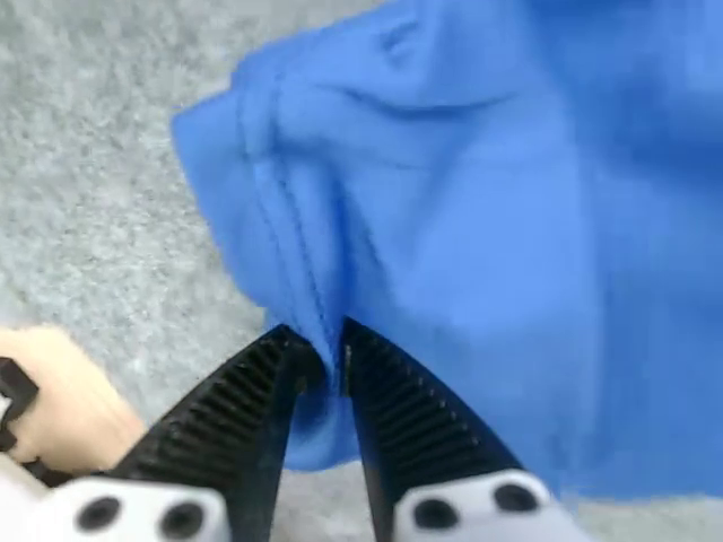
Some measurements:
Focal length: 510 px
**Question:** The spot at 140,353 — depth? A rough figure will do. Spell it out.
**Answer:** one hundred thirty-nine millimetres

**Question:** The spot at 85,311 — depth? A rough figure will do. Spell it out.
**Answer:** one hundred thirty-four millimetres

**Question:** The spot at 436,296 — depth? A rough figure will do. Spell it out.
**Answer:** one hundred sixteen millimetres

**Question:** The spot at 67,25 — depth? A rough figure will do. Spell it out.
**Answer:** one hundred millimetres

